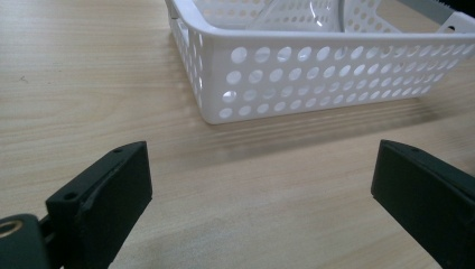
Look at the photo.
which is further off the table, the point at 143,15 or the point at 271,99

It's the point at 271,99.

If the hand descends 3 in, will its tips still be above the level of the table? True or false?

false

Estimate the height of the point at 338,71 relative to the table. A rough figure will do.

Its height is 2 in.

